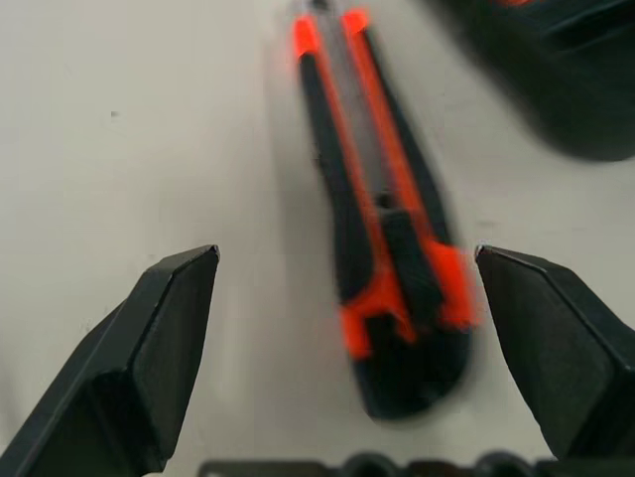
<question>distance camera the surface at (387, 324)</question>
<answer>0.099 m.</answer>
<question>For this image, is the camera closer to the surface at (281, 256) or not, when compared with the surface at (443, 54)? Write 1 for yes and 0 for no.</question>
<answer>1</answer>
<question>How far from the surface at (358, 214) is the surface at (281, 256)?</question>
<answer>0.026 m.</answer>
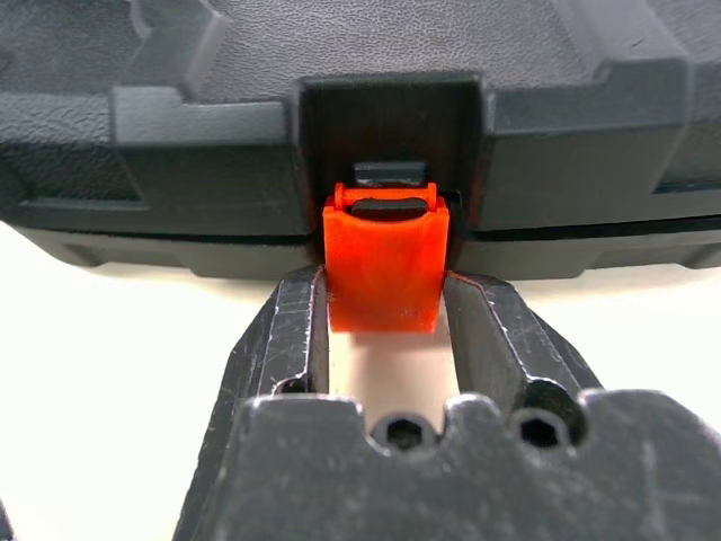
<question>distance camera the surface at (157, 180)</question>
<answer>0.092 m.</answer>
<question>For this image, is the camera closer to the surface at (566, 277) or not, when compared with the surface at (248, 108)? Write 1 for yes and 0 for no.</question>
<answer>0</answer>
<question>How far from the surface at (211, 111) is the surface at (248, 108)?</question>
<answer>0.007 m.</answer>
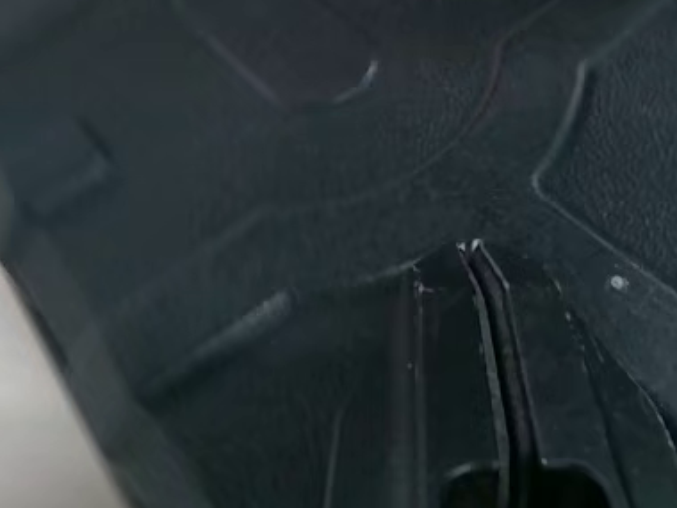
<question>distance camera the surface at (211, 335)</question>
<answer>0.102 m.</answer>
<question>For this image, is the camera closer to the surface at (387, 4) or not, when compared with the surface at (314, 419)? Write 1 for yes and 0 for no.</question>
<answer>0</answer>
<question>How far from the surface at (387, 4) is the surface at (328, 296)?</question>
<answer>0.063 m.</answer>
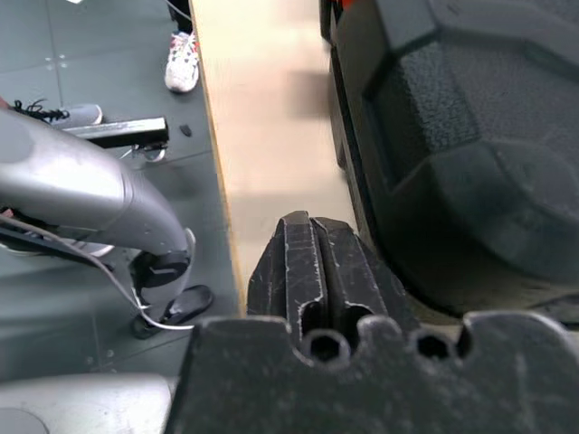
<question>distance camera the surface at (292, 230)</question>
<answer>0.079 m.</answer>
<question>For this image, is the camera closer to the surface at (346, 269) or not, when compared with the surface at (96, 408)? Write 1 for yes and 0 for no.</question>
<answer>1</answer>
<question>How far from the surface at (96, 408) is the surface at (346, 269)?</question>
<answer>0.274 m.</answer>
